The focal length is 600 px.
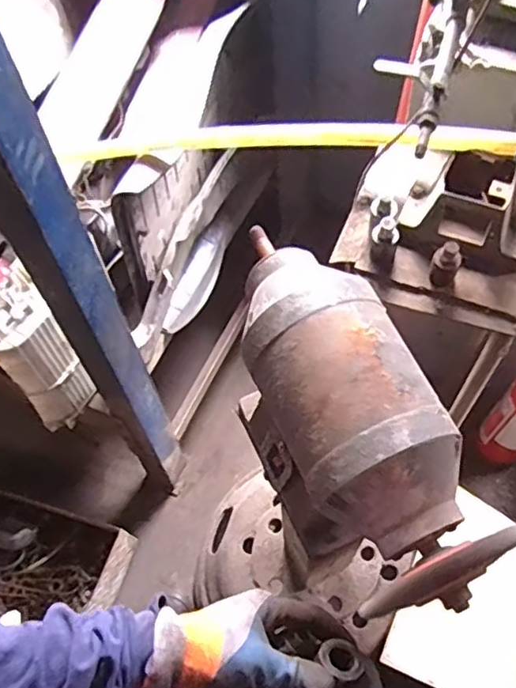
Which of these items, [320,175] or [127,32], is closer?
[127,32]

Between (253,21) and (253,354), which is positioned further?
(253,21)

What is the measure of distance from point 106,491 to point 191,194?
2.554 ft

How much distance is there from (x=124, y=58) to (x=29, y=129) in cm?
79.1

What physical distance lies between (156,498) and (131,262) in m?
0.639

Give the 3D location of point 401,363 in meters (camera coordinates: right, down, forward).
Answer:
(0.110, 0.017, 0.448)

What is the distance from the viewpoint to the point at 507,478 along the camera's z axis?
145.0cm

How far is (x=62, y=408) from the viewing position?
1222 millimetres

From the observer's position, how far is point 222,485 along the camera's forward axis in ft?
5.047

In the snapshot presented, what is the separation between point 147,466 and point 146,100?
84.1 cm

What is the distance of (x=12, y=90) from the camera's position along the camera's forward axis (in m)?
0.706

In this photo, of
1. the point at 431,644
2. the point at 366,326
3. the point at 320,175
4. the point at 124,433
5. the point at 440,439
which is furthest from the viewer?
the point at 320,175

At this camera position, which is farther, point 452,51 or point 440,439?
point 452,51

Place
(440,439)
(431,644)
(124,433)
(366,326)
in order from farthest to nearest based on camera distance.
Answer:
(124,433), (431,644), (366,326), (440,439)

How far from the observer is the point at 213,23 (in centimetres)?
144.5

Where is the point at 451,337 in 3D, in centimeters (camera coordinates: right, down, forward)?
(48.0, -0.8, 146.0)

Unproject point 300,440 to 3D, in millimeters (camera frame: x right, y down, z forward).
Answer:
(33, 76, 445)

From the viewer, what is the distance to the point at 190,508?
1536 millimetres

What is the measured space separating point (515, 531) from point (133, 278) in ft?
3.404

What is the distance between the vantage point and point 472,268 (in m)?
0.859

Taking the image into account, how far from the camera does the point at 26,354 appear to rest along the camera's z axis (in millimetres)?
1066

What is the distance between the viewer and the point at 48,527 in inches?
58.94

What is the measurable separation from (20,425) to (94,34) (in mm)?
1096
